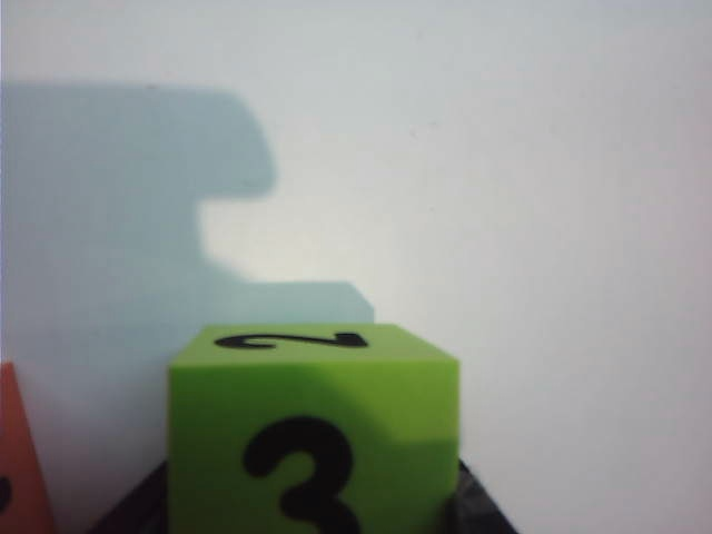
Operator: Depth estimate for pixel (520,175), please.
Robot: That's 16.4 cm.
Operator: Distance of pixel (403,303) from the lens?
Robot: Around 15.5 cm.
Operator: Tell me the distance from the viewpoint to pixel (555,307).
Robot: Around 17.1 cm.
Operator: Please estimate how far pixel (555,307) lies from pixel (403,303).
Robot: About 5.5 cm.
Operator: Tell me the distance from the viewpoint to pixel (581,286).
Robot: 17.4 cm.
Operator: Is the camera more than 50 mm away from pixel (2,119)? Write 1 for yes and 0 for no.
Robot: 1
